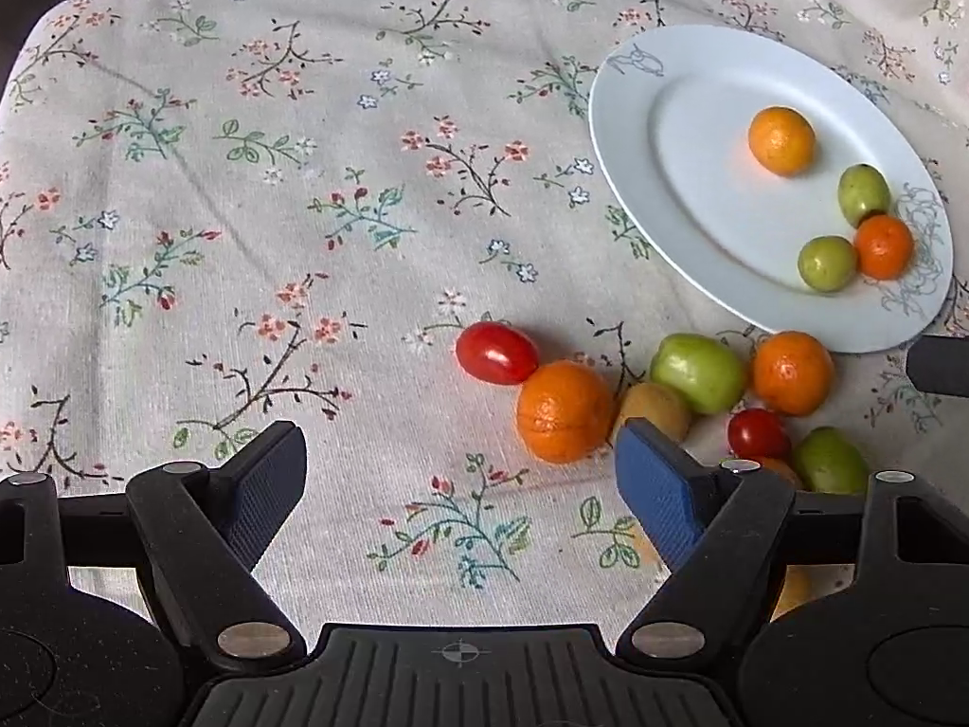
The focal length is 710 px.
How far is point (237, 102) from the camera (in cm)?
30.5
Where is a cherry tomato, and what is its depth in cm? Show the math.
Position in the image: (495, 352)
Edges: (482, 381), (511, 327)
Apparent span = √((511 − 482)² + (381 − 327)²) = 61 px
Actual span ≈ 2.0 cm
Distance = focal length × actual span ÷ apparent span = 710 × 2.0 ÷ 61 = 23.3 cm
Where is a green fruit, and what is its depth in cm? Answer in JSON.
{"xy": [696, 371], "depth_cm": 23.2}
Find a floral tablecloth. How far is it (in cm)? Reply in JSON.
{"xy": [291, 198], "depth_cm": 27.7}
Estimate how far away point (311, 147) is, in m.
0.295
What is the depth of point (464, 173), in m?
0.297
